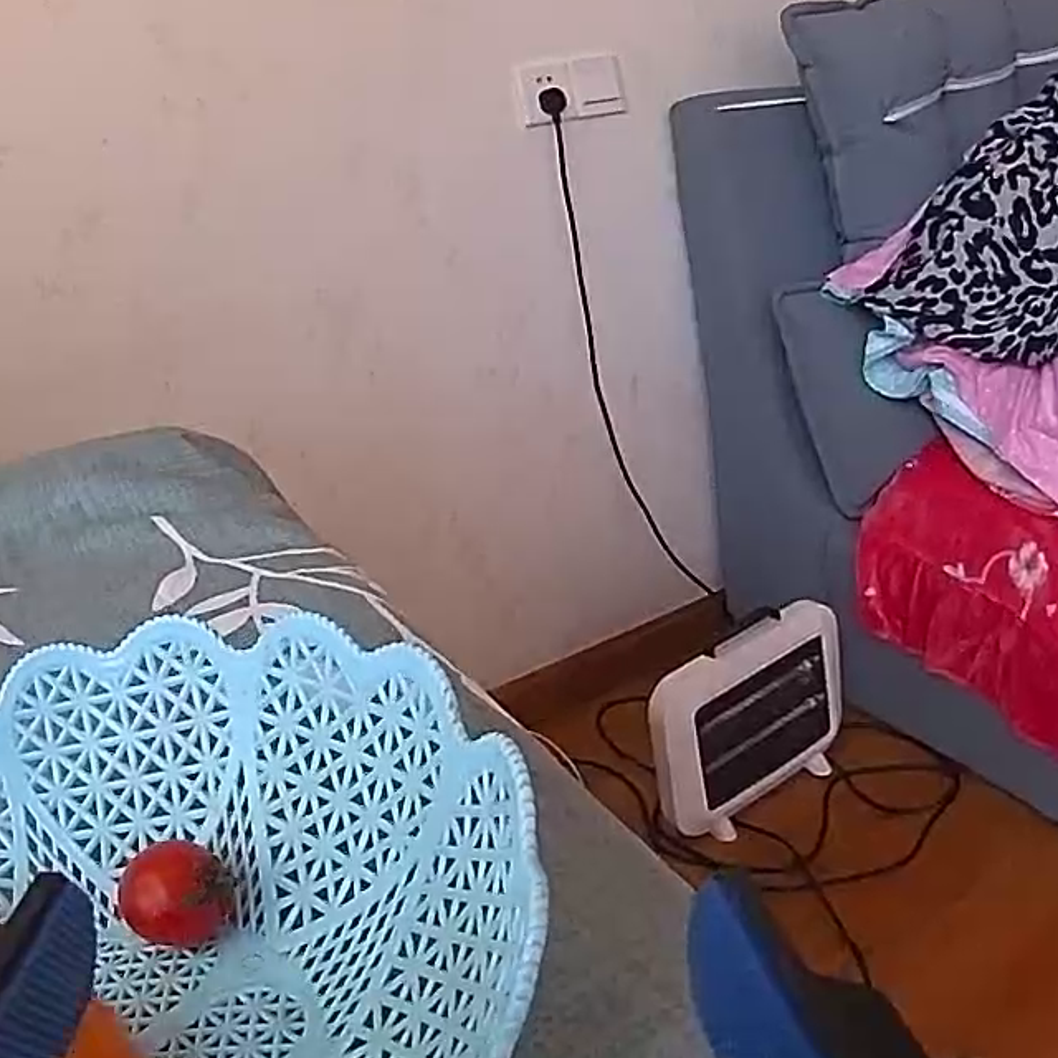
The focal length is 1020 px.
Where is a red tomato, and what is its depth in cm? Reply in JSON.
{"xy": [177, 891], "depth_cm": 23.1}
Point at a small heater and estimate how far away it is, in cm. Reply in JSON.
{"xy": [746, 713], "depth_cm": 124.4}
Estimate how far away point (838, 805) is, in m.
1.260
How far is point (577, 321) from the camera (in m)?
1.369
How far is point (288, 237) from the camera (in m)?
1.170
